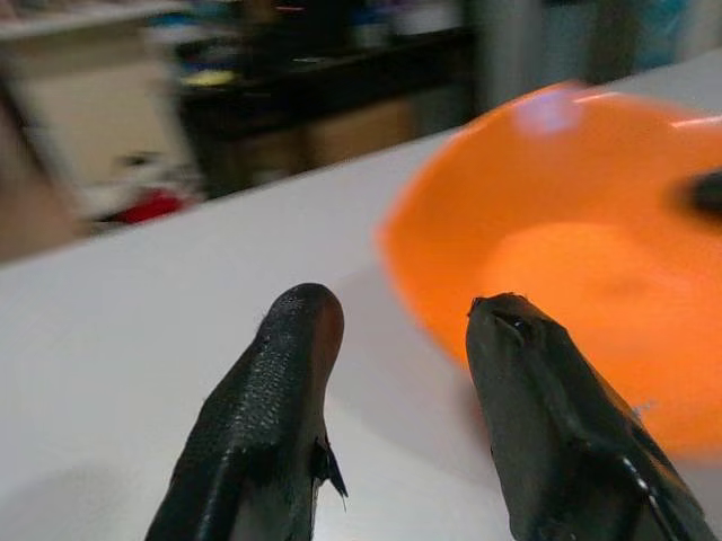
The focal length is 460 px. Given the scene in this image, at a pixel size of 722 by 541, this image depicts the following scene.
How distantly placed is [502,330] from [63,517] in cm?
25.7

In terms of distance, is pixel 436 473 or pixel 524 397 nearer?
pixel 524 397

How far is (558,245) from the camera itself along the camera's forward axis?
0.970ft

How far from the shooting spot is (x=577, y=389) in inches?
2.58

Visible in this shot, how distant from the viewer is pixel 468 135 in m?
0.294

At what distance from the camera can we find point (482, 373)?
9.4 centimetres

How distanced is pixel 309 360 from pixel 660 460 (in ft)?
0.165

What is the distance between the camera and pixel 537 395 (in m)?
0.067

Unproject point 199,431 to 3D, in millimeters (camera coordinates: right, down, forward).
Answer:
(-23, 22, 63)

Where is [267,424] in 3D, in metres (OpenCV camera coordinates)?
(-0.013, 0.020, 0.061)

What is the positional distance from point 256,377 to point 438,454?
0.185 metres

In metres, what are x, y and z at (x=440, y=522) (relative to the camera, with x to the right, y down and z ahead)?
(0.033, 0.108, 0.197)

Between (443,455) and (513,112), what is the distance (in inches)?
8.42

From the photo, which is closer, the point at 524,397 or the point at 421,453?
the point at 524,397

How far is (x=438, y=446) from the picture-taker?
23.0cm

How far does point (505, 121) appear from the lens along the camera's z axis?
29.6 centimetres

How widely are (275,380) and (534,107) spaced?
287 millimetres

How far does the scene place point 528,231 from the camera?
12.03 inches

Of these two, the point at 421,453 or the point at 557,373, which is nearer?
the point at 557,373

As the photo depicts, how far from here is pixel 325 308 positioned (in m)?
0.088
